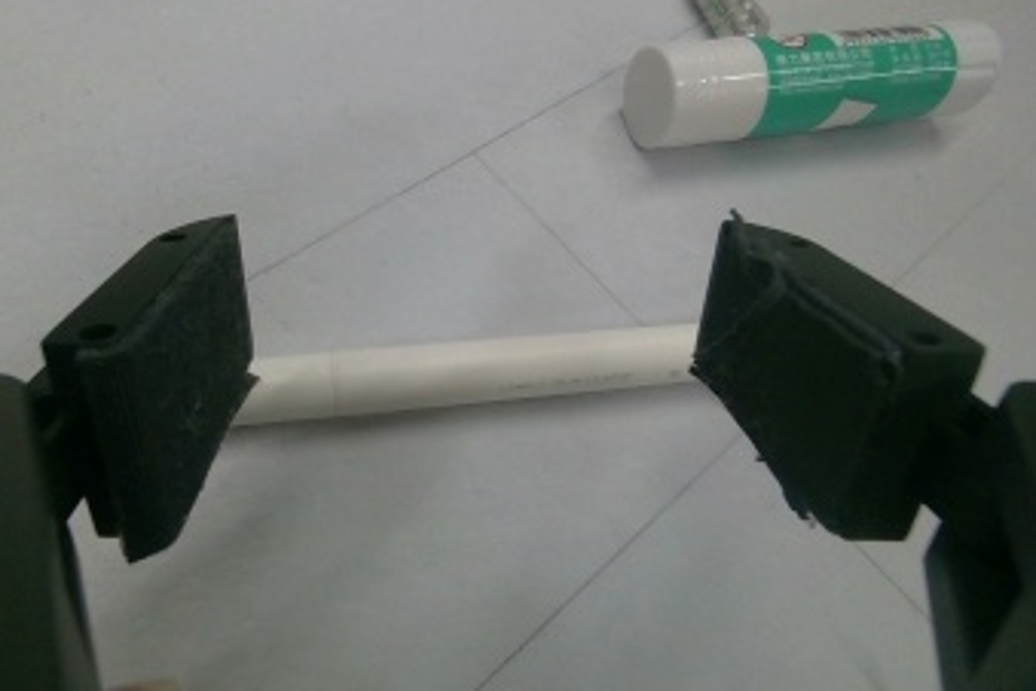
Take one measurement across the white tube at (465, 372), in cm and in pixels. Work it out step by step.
Real span ~ 1.2 cm
Endpoints: (463, 343), (468, 401)
Span in pixels = sqrt((468 - 463)**2 + (401 - 343)**2) = 58 px
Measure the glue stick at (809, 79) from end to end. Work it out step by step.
Real span ~ 9.8 cm
Endpoints: (625, 100), (999, 59)
Span in pixels = sqrt((999 - 625)**2 + (100 - 59)**2) = 376 px
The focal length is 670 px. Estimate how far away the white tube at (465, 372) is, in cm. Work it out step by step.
Distance from the camera = focal length * real span / span in pixels = 670 * 1.2 / 58 = 13.9 cm
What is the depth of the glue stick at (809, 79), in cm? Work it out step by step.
Distance from the camera = focal length * real span / span in pixels = 670 * 9.8 / 376 = 17.5 cm
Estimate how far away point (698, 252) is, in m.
0.165
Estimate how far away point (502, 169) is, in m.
0.170
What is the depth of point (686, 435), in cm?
14.2
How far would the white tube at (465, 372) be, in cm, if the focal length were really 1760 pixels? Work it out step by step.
Distance from the camera = focal length * real span / span in pixels = 1760 * 1.2 / 58 = 36.4 cm
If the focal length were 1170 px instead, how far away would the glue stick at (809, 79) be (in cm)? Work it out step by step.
Distance from the camera = focal length * real span / span in pixels = 1170 * 9.8 / 376 = 30.5 cm
